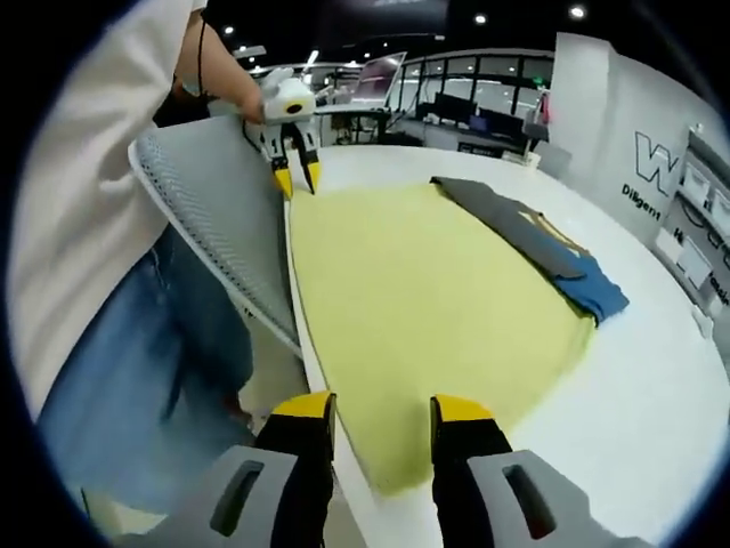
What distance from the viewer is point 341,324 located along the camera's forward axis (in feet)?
0.554

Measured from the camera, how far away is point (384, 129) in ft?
2.938

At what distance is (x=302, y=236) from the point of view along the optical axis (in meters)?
0.251

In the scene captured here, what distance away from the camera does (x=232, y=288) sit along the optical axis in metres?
0.138

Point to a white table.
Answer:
[650, 387]

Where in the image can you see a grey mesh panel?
(222, 218)

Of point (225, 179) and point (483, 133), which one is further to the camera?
point (483, 133)

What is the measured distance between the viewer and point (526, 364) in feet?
0.495

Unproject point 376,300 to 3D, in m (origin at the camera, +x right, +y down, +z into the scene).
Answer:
(-0.001, 0.011, 0.189)

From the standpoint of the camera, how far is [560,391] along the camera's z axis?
0.132 metres

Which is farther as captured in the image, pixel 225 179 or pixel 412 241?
pixel 412 241

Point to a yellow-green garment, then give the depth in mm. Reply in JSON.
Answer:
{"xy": [422, 297], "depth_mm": 196}

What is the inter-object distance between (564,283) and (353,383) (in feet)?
0.849

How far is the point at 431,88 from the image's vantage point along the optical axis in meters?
4.118

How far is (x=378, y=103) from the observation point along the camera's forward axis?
68.6 cm

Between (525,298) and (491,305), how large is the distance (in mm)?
47

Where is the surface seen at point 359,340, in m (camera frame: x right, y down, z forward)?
(-0.013, 0.037, 0.161)

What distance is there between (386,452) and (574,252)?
38.7cm

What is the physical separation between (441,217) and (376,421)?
10.62 inches

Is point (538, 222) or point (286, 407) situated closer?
point (286, 407)
